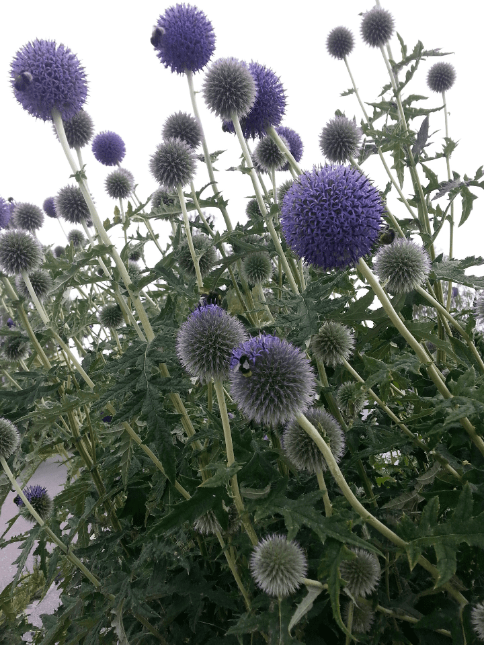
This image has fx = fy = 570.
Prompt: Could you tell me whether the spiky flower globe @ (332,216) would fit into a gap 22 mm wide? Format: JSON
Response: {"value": false}

